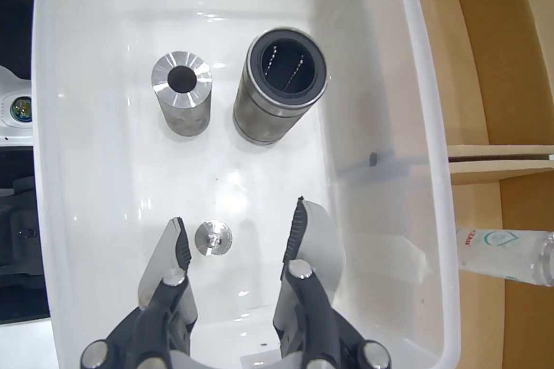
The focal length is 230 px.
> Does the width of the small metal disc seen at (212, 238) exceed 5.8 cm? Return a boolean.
false
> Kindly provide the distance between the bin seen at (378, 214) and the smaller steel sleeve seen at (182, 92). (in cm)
15.9 cm
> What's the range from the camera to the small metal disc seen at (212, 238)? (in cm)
19.0 cm
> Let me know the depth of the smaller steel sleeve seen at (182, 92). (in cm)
15.0 cm
